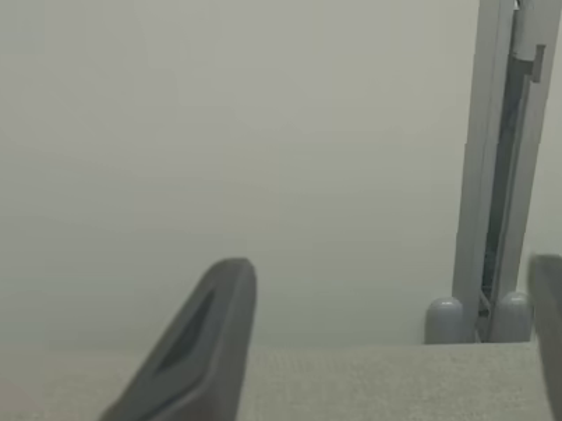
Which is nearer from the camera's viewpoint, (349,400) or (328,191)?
(349,400)

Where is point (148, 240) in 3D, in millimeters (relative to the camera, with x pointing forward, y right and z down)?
(707, -128, 31)

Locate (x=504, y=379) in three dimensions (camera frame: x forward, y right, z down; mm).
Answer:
(380, 129, 99)

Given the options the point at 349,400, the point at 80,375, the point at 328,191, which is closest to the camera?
the point at 349,400

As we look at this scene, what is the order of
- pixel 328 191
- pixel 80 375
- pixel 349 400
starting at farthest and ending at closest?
pixel 328 191 > pixel 80 375 > pixel 349 400

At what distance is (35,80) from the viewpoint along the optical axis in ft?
2.134

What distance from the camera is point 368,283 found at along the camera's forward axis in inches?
27.78

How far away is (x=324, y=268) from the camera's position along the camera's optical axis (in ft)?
2.301

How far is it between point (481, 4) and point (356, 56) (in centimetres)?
11.9

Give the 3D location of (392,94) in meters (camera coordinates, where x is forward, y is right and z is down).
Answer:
(0.620, 0.102, -0.106)

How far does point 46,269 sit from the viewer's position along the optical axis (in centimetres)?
73.3

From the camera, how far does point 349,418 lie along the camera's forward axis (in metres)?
0.356

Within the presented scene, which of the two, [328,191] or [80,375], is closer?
[80,375]

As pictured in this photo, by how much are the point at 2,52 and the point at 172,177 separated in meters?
0.178

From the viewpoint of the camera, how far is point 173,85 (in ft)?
2.095

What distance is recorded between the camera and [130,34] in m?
0.624

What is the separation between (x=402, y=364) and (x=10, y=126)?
0.446m

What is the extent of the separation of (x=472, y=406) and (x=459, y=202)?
1.089 ft

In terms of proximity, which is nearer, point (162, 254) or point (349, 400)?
point (349, 400)

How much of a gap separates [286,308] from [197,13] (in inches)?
12.04

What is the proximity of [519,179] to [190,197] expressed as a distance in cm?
32.3

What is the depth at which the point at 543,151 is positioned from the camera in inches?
25.14

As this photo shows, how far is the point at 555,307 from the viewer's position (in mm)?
88
